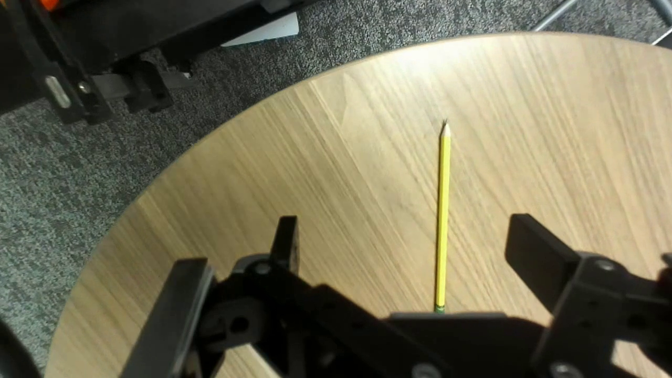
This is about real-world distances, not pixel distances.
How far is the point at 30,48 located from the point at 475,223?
1.133 ft

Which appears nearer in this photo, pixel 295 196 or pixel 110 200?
pixel 295 196

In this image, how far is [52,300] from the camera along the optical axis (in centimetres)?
118.1

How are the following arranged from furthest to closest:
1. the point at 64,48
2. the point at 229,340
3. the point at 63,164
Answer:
the point at 63,164, the point at 64,48, the point at 229,340

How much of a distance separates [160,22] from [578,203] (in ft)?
1.23

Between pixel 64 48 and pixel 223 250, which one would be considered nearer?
pixel 64 48

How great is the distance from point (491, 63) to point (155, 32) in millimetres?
257

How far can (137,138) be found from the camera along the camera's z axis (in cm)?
104.8

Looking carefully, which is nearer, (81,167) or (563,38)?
(563,38)

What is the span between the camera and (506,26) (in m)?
1.04

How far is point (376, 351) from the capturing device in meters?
0.07

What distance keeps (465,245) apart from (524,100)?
0.14m

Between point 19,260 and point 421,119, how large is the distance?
1.32 m

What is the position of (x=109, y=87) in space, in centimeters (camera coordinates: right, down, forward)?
(-16.1, -7.2, 27.1)

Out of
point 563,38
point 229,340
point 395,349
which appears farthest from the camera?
point 563,38

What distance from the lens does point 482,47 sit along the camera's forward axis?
0.31m

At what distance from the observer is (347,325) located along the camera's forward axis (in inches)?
3.31

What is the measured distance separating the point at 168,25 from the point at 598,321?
30.0 cm

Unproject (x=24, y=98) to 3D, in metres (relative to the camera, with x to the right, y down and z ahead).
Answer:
(-0.238, -0.070, 0.293)

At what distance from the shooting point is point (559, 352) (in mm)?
74

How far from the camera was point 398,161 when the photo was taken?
1.080 ft

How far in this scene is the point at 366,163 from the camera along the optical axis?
0.33 meters

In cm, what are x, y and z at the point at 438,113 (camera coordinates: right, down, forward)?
(8.3, -6.4, 31.9)
